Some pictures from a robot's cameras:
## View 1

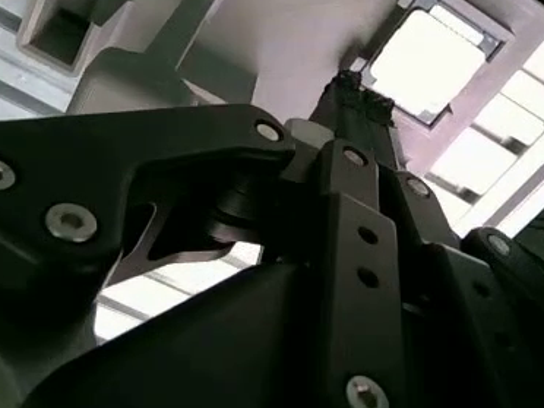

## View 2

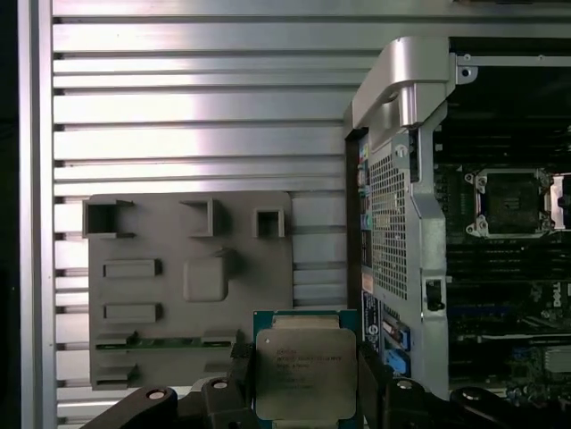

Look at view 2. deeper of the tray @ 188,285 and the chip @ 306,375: the tray
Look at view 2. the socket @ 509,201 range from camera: 0.380 m
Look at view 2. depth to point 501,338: 0.306 m
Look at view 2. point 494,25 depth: 0.408 m
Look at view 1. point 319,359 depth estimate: 0.069 m
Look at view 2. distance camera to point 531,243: 0.381 m
